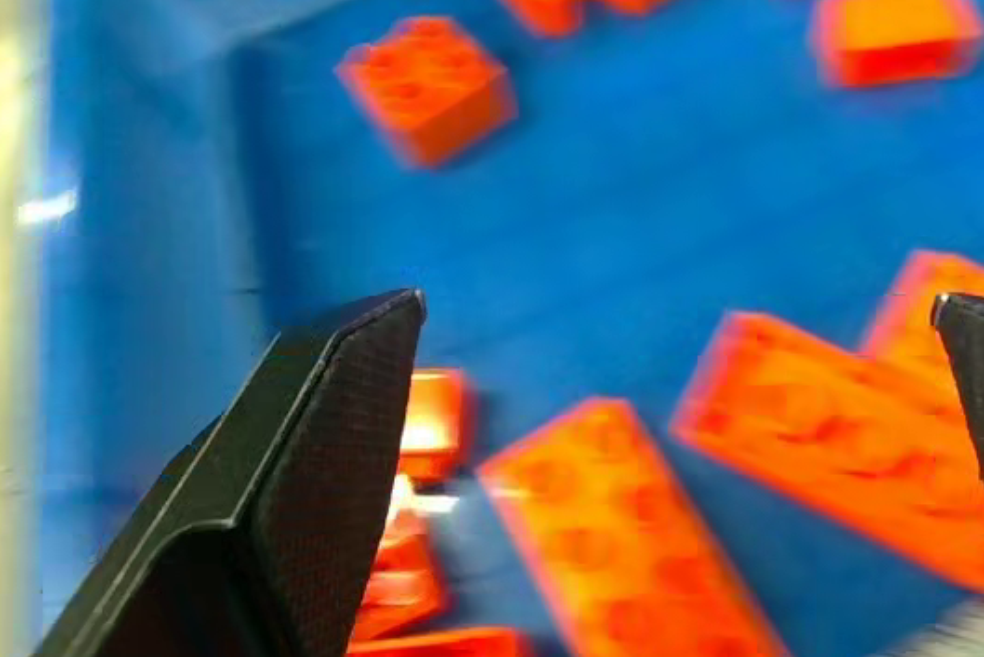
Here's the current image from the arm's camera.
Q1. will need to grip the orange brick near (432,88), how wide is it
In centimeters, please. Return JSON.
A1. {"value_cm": 3.5}

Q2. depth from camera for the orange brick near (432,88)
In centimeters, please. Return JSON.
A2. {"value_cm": 20.0}

